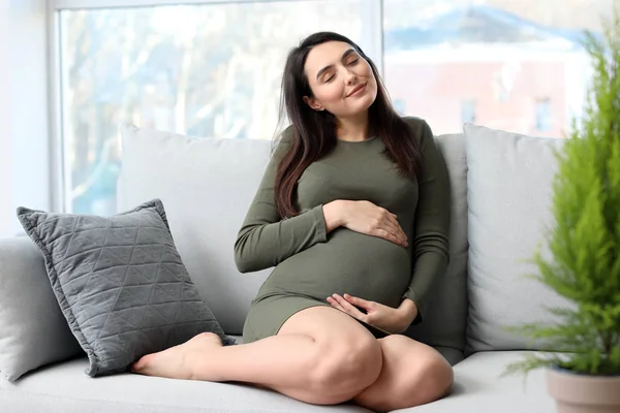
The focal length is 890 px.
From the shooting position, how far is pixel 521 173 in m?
2.25

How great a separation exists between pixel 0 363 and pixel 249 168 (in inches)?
32.0

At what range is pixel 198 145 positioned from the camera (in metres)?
2.50

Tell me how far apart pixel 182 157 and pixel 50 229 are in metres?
0.48

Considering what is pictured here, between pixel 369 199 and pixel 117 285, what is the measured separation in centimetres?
65

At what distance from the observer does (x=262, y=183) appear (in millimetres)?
2301

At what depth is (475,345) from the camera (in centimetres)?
228

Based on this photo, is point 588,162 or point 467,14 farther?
point 467,14

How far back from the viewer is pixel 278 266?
222 cm

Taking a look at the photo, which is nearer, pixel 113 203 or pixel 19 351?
pixel 19 351

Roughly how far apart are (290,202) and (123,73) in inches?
57.1

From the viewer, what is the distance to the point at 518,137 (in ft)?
7.64

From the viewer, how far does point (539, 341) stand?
7.25 ft

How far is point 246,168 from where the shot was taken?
2428 millimetres

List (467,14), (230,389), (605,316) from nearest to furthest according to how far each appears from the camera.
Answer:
(605,316), (230,389), (467,14)

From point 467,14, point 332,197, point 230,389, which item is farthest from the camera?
point 467,14

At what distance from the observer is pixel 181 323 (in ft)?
7.14

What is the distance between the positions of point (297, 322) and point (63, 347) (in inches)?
23.4

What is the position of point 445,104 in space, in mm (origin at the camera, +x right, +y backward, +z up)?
(482, -3172, 361)

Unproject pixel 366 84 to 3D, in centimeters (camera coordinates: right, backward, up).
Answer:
(14, -227, 31)

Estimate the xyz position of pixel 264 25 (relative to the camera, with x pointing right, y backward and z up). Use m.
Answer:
(-0.17, -3.29, 0.67)

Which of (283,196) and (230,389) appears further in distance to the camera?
(283,196)

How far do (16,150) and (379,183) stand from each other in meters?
1.62
